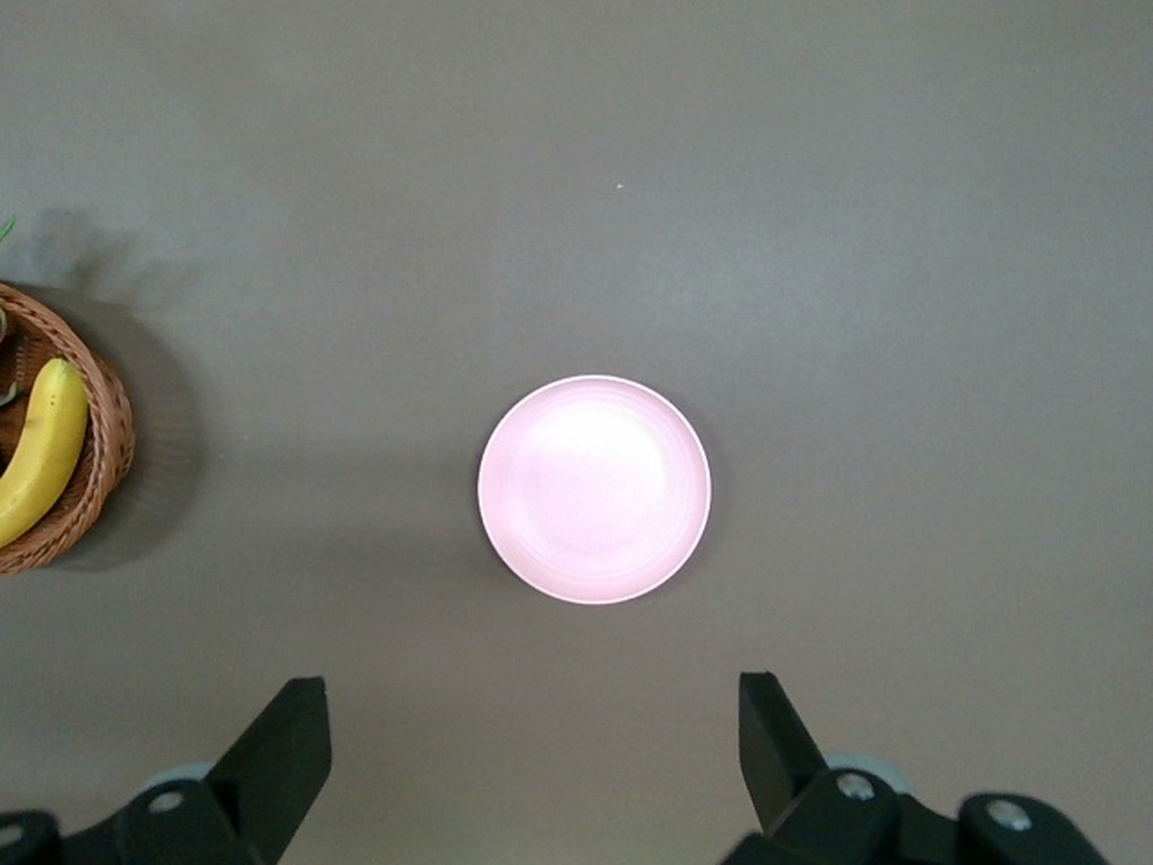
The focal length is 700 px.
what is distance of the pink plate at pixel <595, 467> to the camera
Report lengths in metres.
approx. 0.602 m

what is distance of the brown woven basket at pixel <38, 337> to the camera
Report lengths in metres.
approx. 0.591 m

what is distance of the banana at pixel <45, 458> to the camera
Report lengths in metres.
approx. 0.574 m

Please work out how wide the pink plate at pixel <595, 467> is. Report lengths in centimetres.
approx. 19.6 cm

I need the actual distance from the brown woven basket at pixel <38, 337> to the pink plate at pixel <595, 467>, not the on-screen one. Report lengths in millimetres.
approx. 489 mm

